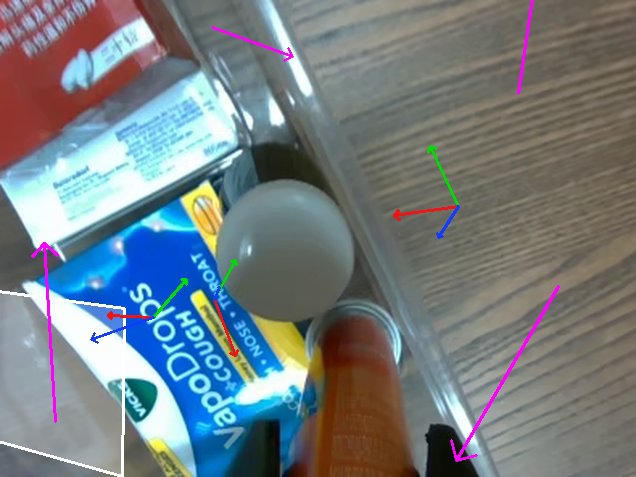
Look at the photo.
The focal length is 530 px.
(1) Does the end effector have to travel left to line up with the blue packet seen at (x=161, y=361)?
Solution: Yes
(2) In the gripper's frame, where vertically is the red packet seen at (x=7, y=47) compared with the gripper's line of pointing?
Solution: Up: 6.4 cm
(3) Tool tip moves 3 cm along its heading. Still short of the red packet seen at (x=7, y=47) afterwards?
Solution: Yes
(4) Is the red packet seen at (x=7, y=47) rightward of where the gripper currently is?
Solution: No
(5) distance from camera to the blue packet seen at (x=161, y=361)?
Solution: 19.5 cm
